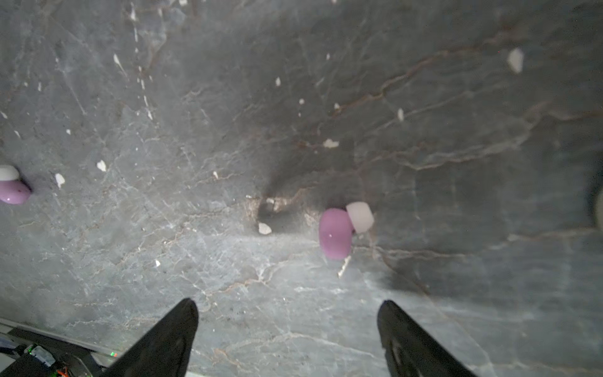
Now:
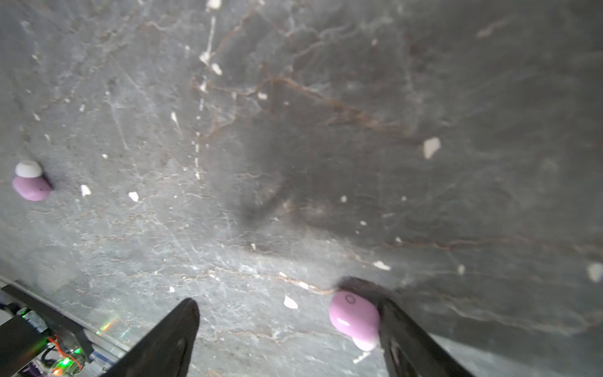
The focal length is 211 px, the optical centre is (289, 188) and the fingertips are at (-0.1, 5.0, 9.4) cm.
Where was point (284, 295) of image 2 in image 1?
[256, 221]
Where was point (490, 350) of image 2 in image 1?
[455, 200]
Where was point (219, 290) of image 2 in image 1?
[198, 243]
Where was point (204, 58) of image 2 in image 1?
out of view
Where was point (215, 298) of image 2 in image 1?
[197, 255]
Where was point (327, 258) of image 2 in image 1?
[281, 157]
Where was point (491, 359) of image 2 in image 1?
[460, 211]
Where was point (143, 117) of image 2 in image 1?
[92, 72]
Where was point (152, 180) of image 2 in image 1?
[113, 140]
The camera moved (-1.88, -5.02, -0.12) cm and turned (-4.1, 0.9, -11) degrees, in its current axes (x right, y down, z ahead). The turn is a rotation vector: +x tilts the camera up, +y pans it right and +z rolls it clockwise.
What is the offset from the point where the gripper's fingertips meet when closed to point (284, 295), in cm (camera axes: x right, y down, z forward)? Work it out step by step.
Match in image 1: (256, 221)
Lens distortion: small
Without the rotation = (256, 221) rotated by (4.1, -0.9, 11) degrees = (249, 199)
Disparity in y = 199 - 295 = -96 px
Pixels from centre = 199 - 188 = 11 px
Depth = (focal length × move down - pixels from centre × move ahead) / disparity = (211 × (-5.02) - 11 × (-0.12)) / (-96) = (-1059.22 - (-1.32)) / (-96) = -1057.9 / (-96) = 11.0 cm
Right of the camera ≈ -0.3 cm
Down from the camera ≈ 5.2 cm
Offset = (right, down, depth) - fingertips = (-0.3, 5.2, 11.0) - (-0.1, 5.0, 9.4) = (-0.2, 0.2, 1.6) cm
Would closing now pinch that exact spot? maybe
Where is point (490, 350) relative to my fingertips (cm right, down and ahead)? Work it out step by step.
Match in image 1: (455, 200)
Lens distortion: small
Without the rotation = (455, 200) rotated by (4.1, -0.9, 11) degrees = (445, 215)
Disparity in y = 215 - 350 = -135 px
Pixels from centre = 215 - 188 = 27 px
Depth = (focal length × move down - pixels from centre × move ahead) / disparity = (211 × (-5.02) - 27 × (-0.12)) / (-135) = (-1059.22 - (-3.24)) / (-135) = -1055.98 / (-135) = 7.8 cm
Right of the camera ≈ 7.5 cm
Down from the camera ≈ 5.6 cm
Offset = (right, down, depth) - fingertips = (7.5, 5.6, 7.8) - (-0.1, 5.0, 9.4) = (7.6, 0.6, -1.6) cm
Would closing now pinch that exact spot? no
